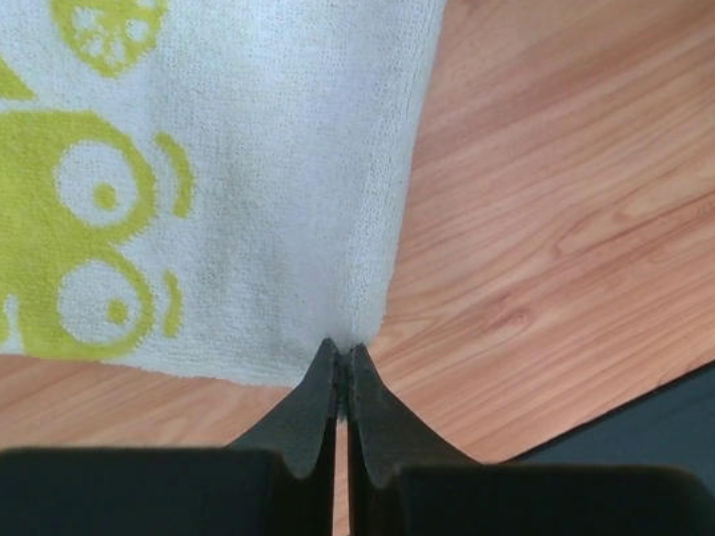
The depth of the white cloth at pixel (180, 164) is 147 mm.
The depth of the spot at (141, 169) is 146 mm.
The depth of the spot at (479, 325) is 186 mm.
The depth of the spot at (429, 177) is 168 mm.
The depth of the spot at (626, 81) is 165 mm.
The depth of the spot at (47, 150) is 144 mm.
The distance between the lens and the spot at (95, 275) is 154 mm.
